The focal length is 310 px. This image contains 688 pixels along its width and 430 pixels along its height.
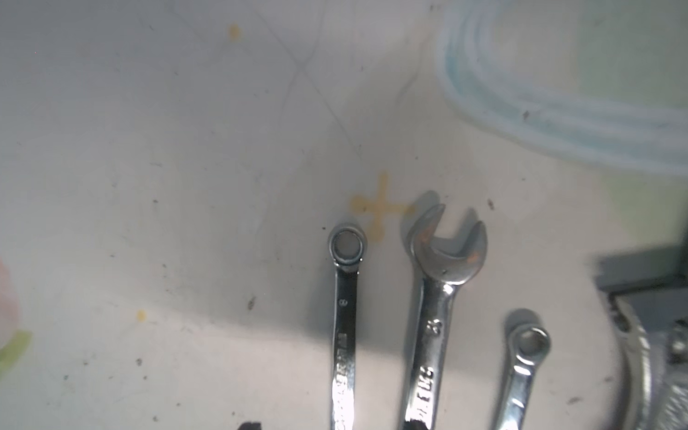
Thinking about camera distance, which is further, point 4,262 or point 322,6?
point 4,262

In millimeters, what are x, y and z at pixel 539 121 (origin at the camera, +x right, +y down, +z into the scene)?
(66, -29, 110)

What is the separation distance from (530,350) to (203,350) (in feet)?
0.429

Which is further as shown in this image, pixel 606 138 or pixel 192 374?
pixel 192 374

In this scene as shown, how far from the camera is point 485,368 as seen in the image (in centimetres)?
11.5

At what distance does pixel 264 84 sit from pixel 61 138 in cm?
9.3

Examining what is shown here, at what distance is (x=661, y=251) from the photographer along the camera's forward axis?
0.352ft

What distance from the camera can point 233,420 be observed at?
0.421 feet

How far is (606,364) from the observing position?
0.110m

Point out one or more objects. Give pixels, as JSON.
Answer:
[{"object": "slim ring wrench", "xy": [344, 337]}]

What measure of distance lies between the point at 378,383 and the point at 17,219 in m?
0.175

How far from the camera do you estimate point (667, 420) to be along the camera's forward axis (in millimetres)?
99

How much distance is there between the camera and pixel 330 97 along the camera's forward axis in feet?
0.386

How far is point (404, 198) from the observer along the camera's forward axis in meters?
0.116

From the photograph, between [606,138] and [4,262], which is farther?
[4,262]

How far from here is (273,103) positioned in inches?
4.73

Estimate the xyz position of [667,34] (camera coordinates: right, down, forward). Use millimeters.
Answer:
(100, -52, 105)

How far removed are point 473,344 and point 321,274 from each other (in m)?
0.063
